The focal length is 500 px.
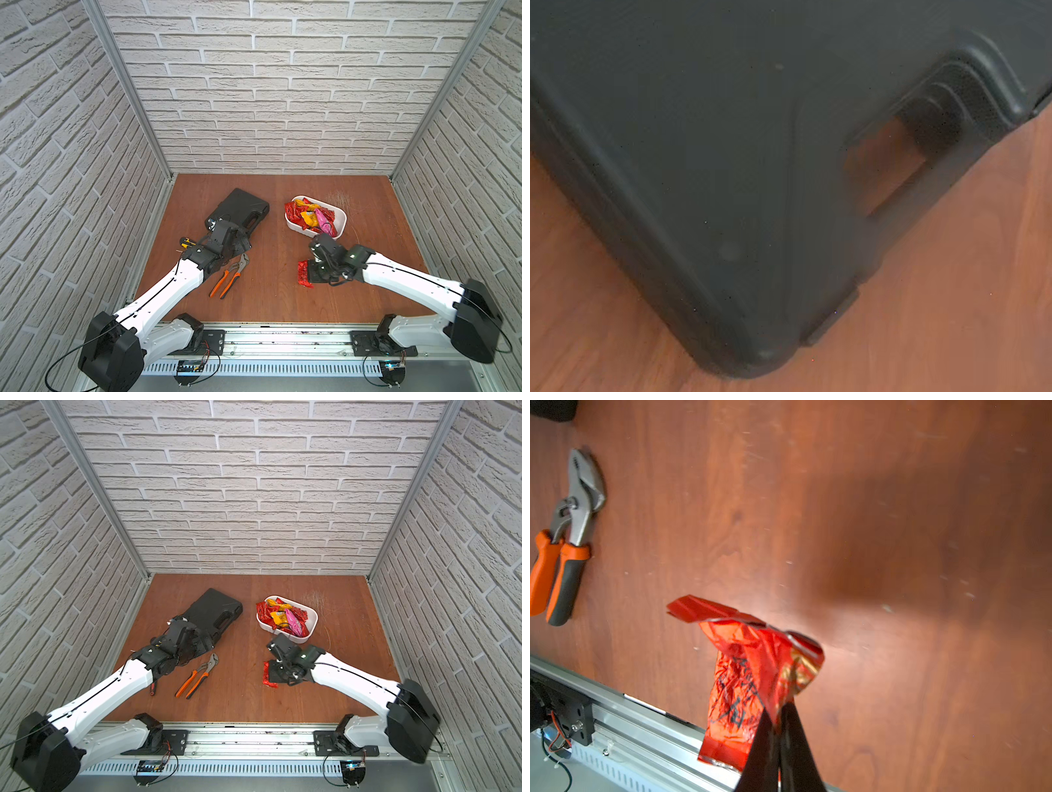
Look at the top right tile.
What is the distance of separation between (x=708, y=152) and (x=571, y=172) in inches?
1.70

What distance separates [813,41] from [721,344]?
0.107 m

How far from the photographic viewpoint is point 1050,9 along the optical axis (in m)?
0.255

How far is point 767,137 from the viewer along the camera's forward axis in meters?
0.177

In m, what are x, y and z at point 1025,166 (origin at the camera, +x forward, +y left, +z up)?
(0.321, -0.146, 0.015)

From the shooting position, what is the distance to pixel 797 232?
0.562 ft

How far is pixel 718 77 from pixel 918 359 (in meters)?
0.166

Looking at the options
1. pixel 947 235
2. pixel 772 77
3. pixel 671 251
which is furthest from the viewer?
pixel 947 235

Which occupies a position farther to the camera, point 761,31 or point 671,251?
point 761,31

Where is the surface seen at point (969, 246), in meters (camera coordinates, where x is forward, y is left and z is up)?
(0.287, -0.102, -0.029)

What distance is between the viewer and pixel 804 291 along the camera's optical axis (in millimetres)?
166

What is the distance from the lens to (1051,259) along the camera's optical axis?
310mm

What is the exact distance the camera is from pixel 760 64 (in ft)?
0.601

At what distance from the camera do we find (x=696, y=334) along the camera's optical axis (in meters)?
0.168

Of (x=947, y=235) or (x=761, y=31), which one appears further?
(x=947, y=235)

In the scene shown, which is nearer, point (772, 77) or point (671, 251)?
point (671, 251)

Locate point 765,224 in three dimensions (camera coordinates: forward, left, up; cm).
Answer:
(16.8, 0.9, -1.0)

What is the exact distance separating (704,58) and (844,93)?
0.172 ft

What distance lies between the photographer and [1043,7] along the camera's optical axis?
25.4cm

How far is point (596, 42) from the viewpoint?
0.163m

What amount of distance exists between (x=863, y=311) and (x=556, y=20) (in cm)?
17.1

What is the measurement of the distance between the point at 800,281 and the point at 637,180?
59 millimetres

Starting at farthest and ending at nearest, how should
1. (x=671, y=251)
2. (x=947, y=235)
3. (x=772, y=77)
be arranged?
1. (x=947, y=235)
2. (x=772, y=77)
3. (x=671, y=251)
